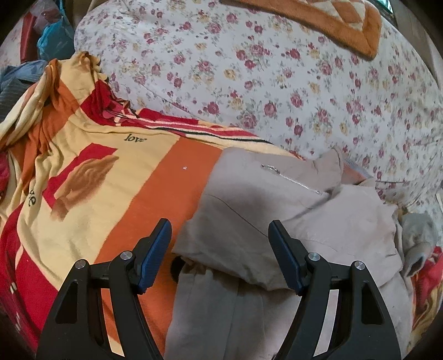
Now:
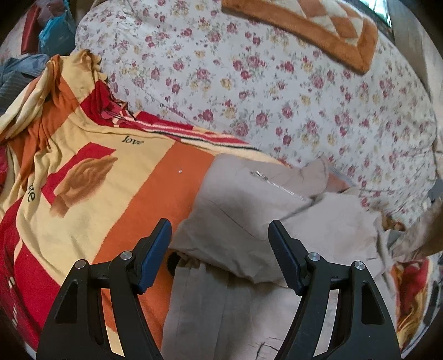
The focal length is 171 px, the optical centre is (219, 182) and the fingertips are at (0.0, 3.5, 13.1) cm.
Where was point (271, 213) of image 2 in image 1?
[285, 210]
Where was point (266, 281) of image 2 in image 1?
[281, 287]
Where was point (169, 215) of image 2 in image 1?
[171, 216]
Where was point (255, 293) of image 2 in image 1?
[268, 301]
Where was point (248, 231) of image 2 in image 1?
[260, 230]
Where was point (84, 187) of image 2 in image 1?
[83, 188]
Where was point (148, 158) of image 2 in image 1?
[151, 156]
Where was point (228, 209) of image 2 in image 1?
[236, 207]
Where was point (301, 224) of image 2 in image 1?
[318, 221]
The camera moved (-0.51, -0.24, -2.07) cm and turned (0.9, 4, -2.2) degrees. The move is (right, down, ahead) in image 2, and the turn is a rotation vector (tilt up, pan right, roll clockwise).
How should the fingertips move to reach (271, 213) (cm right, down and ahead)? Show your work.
Same point in image 1: (285, 210)
Lens distortion: small
With the camera's turn undone = (285, 210) rotated by (-0.9, -4, 2.2) degrees = (271, 214)
Disparity in y = 214 − 213 = 1 px, too small to triangulate
Depth by eye ≈ 22.6 cm
Right of the camera ≈ 7.2 cm
Down from the camera ≈ 4.4 cm
Offset = (right, down, depth) − fingertips = (7.2, 4.4, 22.6) − (0.0, 3.5, 13.1) = (7.2, 0.9, 9.5) cm
Is that point where the fingertips would close? no
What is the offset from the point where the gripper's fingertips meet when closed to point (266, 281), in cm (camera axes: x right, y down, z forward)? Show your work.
Same point in image 1: (281, 287)
Lens distortion: too large to triangulate
Depth by eye ≈ 15.1 cm
Right of the camera ≈ 4.9 cm
Down from the camera ≈ 10.3 cm
Offset = (right, down, depth) − fingertips = (4.9, 10.3, 15.1) − (0.0, 3.5, 13.1) = (4.9, 6.8, 2.0) cm
Is that point where the fingertips would close? no
